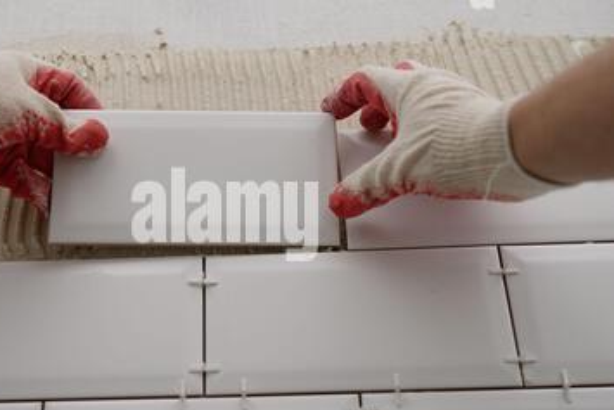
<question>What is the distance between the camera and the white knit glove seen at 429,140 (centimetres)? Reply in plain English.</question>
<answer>The range from the camera to the white knit glove seen at 429,140 is 60.0 cm.</answer>
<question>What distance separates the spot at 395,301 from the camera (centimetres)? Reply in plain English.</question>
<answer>The spot at 395,301 is at a depth of 63.6 cm.</answer>
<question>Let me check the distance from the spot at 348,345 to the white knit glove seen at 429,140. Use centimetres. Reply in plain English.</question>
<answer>The 3D distance between the spot at 348,345 and the white knit glove seen at 429,140 comes to 14.6 cm.</answer>
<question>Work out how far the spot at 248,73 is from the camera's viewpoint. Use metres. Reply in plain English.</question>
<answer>The spot at 248,73 is at a depth of 0.824 m.</answer>
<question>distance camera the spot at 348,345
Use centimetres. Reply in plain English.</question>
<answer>In this image, the depth of the spot at 348,345 is roughly 62.9 cm.</answer>
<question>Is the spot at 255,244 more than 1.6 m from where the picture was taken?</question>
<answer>No.</answer>
